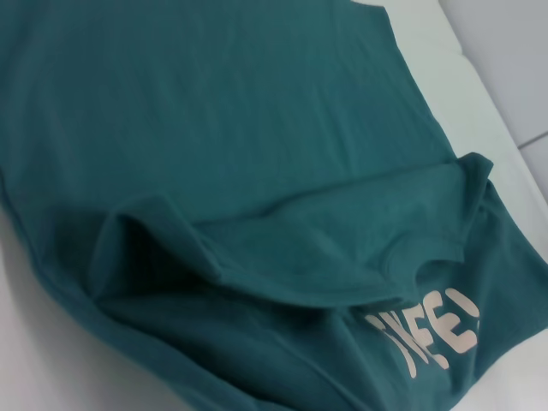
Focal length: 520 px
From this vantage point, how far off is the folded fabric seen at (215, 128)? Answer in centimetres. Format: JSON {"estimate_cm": 34.0}
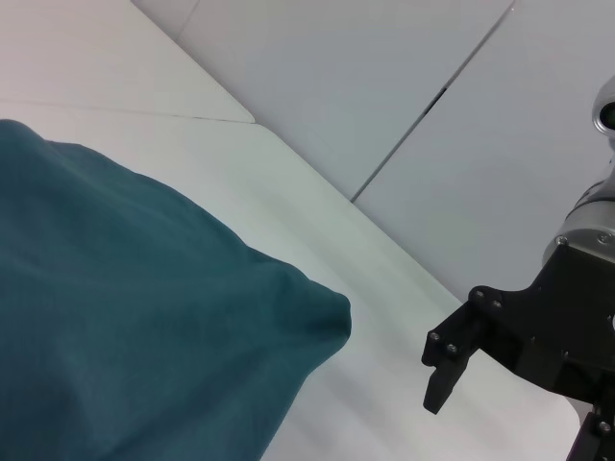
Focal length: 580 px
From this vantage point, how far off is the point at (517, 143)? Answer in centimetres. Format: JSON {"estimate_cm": 76.1}
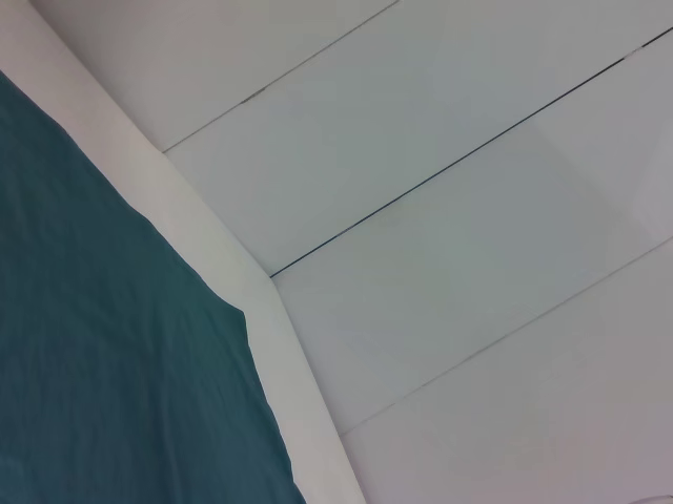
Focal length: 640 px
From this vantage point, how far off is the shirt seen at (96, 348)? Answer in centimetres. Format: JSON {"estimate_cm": 45.8}
